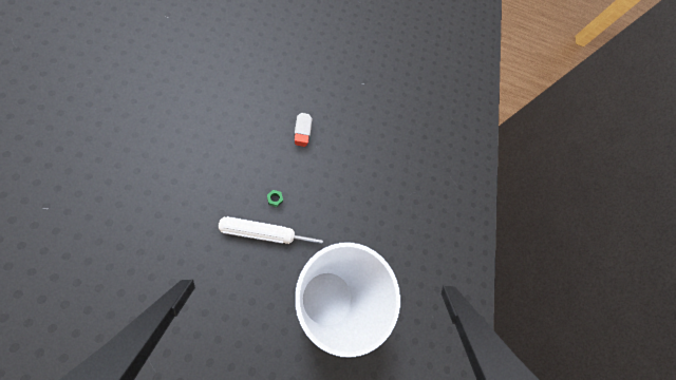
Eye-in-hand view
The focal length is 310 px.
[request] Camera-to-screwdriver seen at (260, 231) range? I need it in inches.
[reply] I'd say 12.6 inches.
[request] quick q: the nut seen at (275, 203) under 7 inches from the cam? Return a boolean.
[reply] False
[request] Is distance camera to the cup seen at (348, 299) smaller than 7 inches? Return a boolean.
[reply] False
